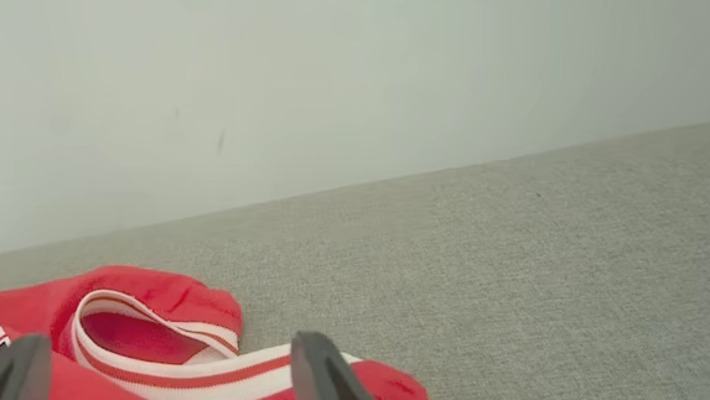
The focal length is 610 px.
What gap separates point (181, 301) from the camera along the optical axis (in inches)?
10.08

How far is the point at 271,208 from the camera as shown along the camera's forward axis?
400 millimetres

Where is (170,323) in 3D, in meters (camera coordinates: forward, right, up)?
(0.238, -0.074, -0.050)

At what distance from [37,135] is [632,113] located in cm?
51.4

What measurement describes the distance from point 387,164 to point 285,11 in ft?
0.525

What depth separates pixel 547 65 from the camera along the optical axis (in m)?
0.566

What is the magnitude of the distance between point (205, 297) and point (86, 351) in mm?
69

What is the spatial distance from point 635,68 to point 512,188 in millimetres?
256

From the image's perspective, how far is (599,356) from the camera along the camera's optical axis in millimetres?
238

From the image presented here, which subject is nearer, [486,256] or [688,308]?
[688,308]

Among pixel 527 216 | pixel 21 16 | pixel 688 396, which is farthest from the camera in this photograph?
pixel 21 16

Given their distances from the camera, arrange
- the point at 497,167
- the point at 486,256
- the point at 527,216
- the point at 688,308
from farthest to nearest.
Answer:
1. the point at 497,167
2. the point at 527,216
3. the point at 486,256
4. the point at 688,308

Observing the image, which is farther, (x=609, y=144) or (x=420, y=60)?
(x=420, y=60)

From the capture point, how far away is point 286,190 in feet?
1.900

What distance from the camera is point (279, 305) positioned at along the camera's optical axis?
0.922 ft

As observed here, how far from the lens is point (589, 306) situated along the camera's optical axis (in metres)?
0.265

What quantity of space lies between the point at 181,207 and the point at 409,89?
0.227m

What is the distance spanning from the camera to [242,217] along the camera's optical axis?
39.3 cm

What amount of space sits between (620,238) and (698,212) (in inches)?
1.80

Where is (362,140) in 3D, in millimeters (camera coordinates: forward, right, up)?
(571, 4, 51)

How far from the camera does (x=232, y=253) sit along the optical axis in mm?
338

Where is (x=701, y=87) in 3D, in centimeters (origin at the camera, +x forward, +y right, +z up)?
(58.9, 27.3, 8.7)
